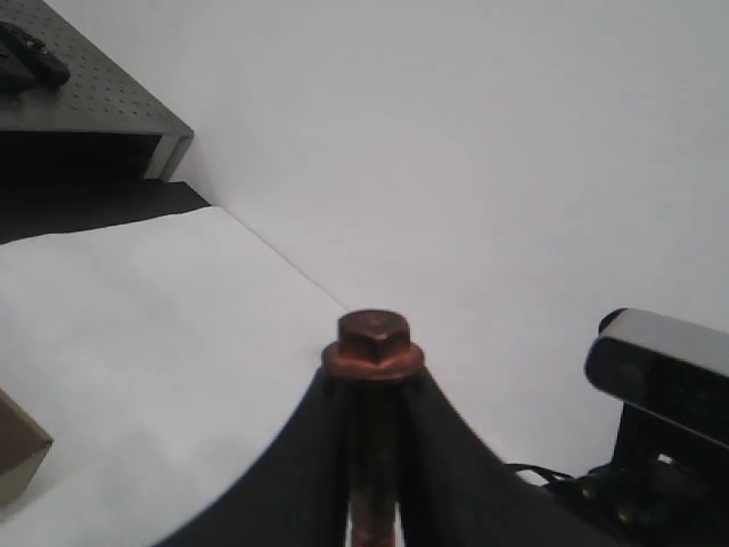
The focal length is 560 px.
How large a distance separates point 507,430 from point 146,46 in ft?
2.177

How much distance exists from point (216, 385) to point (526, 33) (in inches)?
18.06

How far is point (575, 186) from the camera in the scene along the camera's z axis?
596 millimetres

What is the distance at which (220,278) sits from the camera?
2.011ft

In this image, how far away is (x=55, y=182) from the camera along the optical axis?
57.7 cm

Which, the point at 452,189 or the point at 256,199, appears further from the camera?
the point at 256,199

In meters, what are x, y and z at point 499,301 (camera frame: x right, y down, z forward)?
(0.155, 0.060, 0.649)

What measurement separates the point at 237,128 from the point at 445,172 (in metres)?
0.275

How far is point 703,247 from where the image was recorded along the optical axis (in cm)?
56.7

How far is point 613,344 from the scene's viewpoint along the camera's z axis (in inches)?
8.68

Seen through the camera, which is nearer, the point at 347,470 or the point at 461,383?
the point at 347,470

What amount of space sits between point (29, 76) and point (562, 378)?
2.071 feet

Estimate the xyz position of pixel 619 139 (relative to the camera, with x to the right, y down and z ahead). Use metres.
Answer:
(0.257, -0.111, 0.574)

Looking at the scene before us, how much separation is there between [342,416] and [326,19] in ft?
2.063

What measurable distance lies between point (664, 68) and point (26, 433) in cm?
59.7

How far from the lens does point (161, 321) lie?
504 mm

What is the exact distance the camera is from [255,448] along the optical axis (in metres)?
0.455

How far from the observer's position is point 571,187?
0.598 metres

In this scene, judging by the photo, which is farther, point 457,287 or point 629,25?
point 457,287

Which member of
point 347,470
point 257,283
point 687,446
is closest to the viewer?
point 347,470

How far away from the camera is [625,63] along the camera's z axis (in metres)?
0.559

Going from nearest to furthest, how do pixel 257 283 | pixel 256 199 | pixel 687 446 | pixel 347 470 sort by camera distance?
pixel 347 470 → pixel 687 446 → pixel 257 283 → pixel 256 199

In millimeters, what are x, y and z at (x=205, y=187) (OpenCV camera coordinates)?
(-213, -82, 752)
